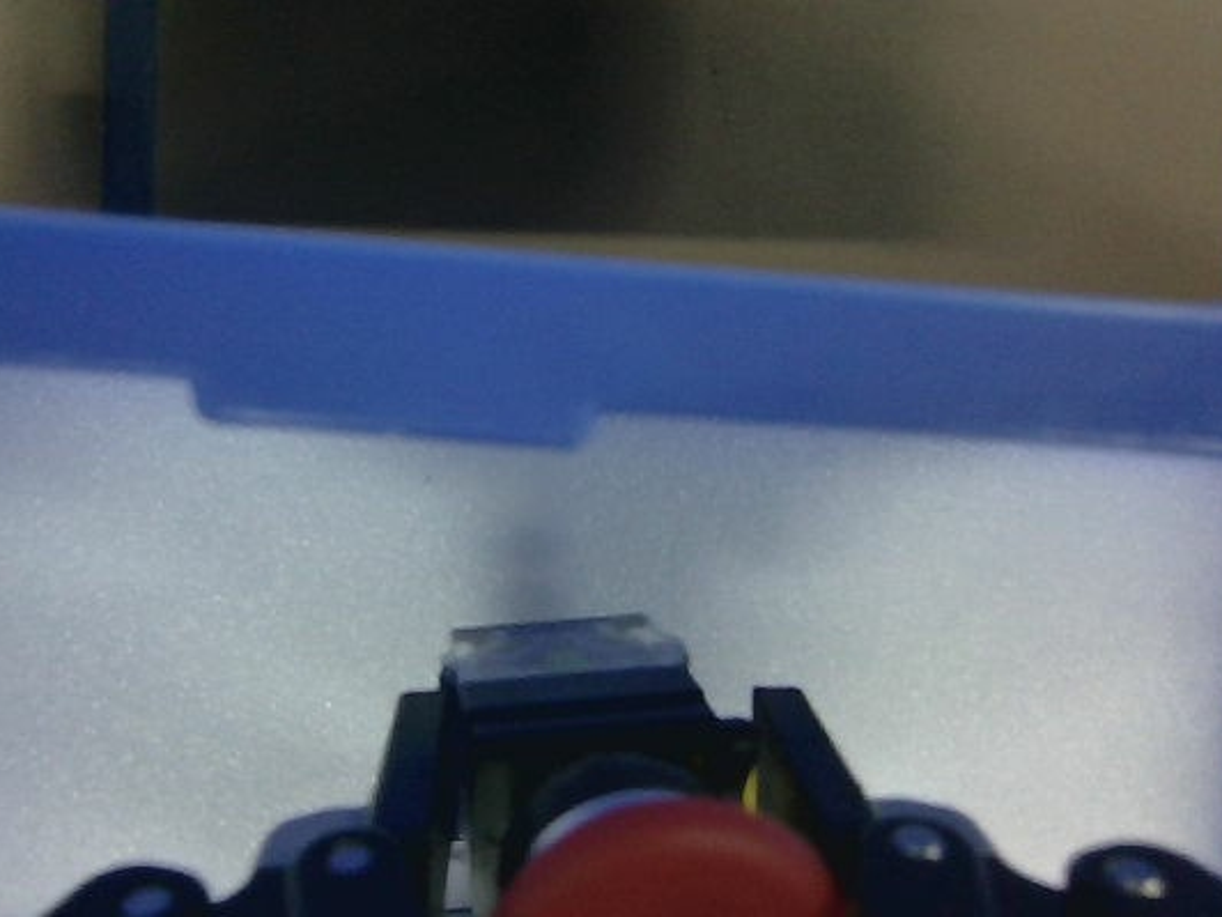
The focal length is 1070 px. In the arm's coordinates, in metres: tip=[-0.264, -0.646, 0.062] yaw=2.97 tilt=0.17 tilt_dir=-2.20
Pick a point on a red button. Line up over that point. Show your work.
Red button: at (662, 853)
Spot straight below the gripper: (598, 750)
Offset right in the image ~ 0.002 m
Offset up in the image ~ 0.001 m
Image right, in the arm's axes = (cos(yaw), sin(yaw)) = (cos(2.97), sin(2.97)) = (-0.985, 0.171)
Image up, in the arm's axes = (-sin(yaw), cos(yaw)) = (-0.171, -0.985)
Move = offset right * image right + offset up * image up = 0.002 * (-0.985, 0.171) + 0.001 * (-0.171, -0.985) = (-0.002, -0.001) m
New position = tip + move = (-0.264, -0.646) + (-0.002, -0.001) = (-0.266, -0.647) m
Length of the move = sqrt((-0.002)**2 + (-0.001)**2) = 0.002 m
Lined up already (within 0.02 m)? 0.002 < 0.02, so yes
